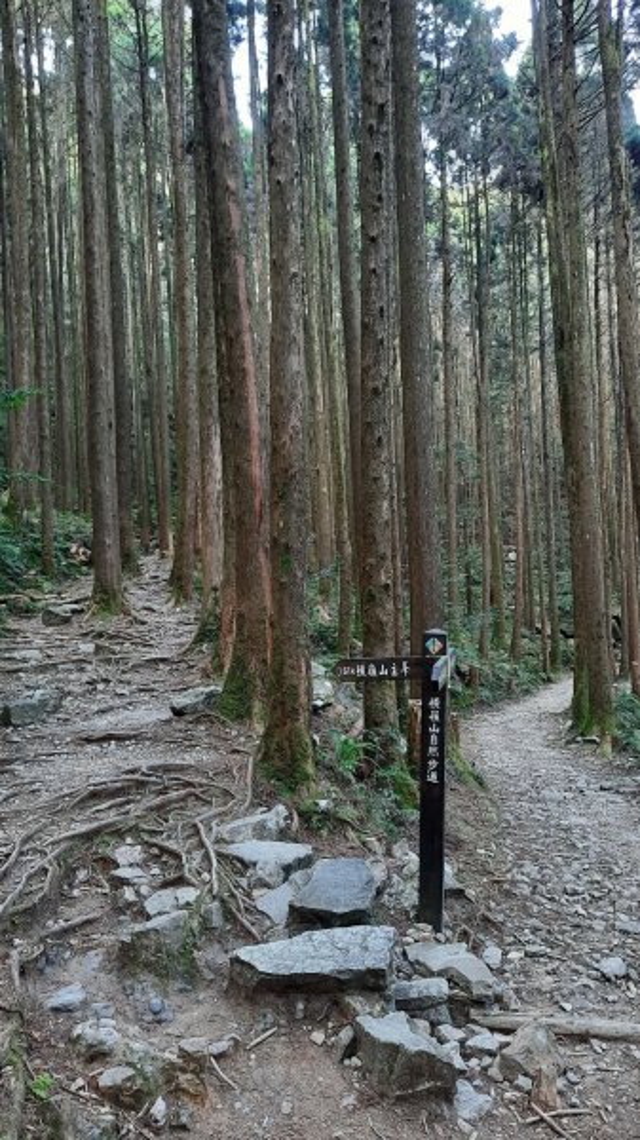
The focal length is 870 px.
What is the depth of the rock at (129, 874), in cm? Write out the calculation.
Edges: (110, 875), (149, 875)
True size ≈ 19.8 cm
Size in the image = 149 - 110 = 39 px
Depth = focal length × true size / size in the image = 870 × 19.8 / 39 = 441.7 cm
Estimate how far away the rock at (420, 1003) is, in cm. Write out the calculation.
Edges: (391, 1000), (448, 1000)
True size ≈ 25.0 cm
Size in the image = 448 - 391 = 57 px
Depth = focal length × true size / size in the image = 870 × 25.0 / 57 = 381.6 cm
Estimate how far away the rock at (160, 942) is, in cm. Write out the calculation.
Edges: (118, 943), (193, 943)
True size ≈ 32.8 cm
Size in the image = 193 - 118 = 75 px
Depth = focal length × true size / size in the image = 870 × 32.8 / 75 = 380.5 cm
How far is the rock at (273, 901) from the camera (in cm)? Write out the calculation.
Edges: (283, 883), (283, 926)
True size ≈ 21.6 cm
Size in the image = 926 - 883 = 43 px
Depth = focal length × true size / size in the image = 870 × 21.6 / 43 = 437.0 cm
